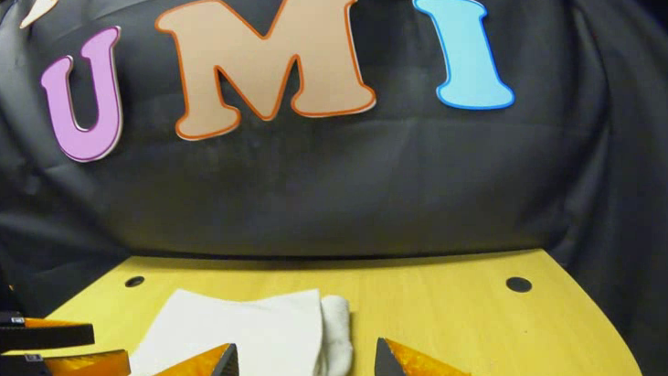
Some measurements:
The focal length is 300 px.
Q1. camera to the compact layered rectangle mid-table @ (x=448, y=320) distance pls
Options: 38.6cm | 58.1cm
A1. 38.6cm

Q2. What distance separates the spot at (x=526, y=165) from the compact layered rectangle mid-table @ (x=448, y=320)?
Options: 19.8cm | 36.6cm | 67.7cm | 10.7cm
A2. 36.6cm

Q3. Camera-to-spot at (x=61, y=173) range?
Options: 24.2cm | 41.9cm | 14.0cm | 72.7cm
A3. 41.9cm

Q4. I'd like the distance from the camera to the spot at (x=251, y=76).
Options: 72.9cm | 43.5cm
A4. 43.5cm

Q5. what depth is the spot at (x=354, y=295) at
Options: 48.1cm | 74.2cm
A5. 48.1cm

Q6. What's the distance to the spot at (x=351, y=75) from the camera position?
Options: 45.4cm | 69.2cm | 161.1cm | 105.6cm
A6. 45.4cm

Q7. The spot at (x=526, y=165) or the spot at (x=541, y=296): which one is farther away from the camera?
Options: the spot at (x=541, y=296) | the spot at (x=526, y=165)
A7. the spot at (x=526, y=165)

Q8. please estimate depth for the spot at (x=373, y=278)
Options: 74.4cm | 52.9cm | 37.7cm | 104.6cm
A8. 52.9cm

